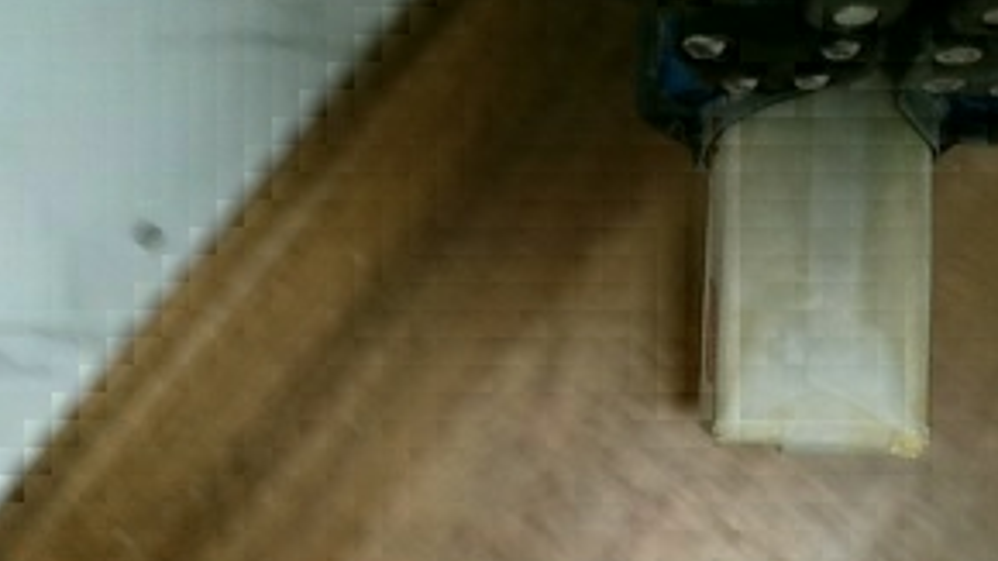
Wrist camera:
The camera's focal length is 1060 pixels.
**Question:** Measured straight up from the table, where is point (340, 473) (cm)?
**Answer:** 0.0 centimeters

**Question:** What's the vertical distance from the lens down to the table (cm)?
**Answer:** 22.2 centimeters

